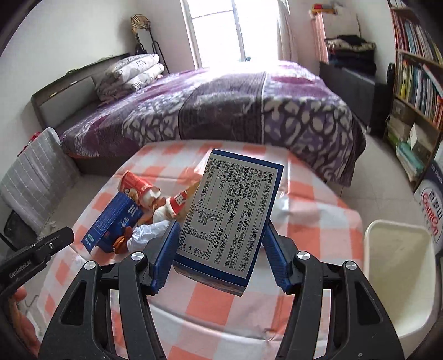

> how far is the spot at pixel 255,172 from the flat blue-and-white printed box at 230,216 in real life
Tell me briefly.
Approximately 34 millimeters.
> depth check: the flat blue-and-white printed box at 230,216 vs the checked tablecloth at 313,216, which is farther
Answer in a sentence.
It's the checked tablecloth.
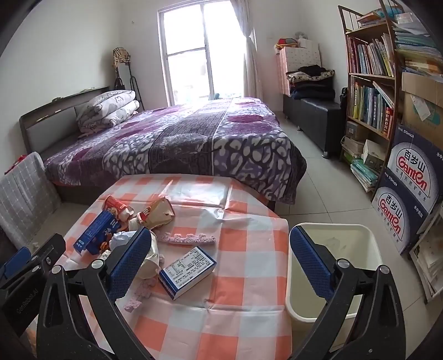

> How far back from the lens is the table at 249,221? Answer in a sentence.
I'd say 375 millimeters.
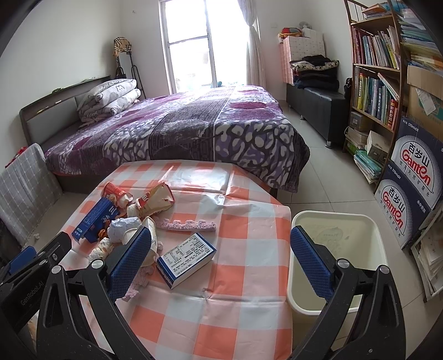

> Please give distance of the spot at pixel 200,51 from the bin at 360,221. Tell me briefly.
About 2766 millimeters.
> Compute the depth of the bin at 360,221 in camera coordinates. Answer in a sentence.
It's roughly 296 millimeters from the lens.
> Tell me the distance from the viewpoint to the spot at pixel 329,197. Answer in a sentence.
That's 707 millimeters.
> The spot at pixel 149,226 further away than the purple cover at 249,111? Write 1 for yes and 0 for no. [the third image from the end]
0
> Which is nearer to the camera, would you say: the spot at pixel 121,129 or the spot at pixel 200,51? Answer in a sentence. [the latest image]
That would be the spot at pixel 121,129.
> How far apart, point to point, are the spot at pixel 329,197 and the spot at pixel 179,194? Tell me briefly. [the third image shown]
694 millimeters or so.
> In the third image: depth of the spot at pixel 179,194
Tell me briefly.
Looks like 414 millimeters.
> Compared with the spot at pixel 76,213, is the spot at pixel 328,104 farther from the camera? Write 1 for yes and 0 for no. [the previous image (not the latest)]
1
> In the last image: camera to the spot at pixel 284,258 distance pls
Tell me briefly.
Roughly 260 millimeters from the viewpoint.
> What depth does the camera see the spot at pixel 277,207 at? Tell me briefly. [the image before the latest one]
Approximately 772 millimeters.
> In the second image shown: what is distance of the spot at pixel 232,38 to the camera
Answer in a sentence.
The camera is 1868 millimeters from the spot at pixel 232,38.
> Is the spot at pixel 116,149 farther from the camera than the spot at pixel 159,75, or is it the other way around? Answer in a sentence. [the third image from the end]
It would be the spot at pixel 159,75.
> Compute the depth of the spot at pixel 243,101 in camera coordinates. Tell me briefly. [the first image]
Looks like 447 millimeters.
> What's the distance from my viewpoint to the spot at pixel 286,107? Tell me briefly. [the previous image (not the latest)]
Somewhere near 2017 millimeters.
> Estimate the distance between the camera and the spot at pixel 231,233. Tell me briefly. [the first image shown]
Maybe 104 millimeters.
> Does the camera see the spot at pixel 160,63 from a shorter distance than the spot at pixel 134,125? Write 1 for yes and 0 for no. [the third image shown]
0
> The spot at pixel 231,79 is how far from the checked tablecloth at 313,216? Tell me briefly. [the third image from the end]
Roughly 683 millimeters.
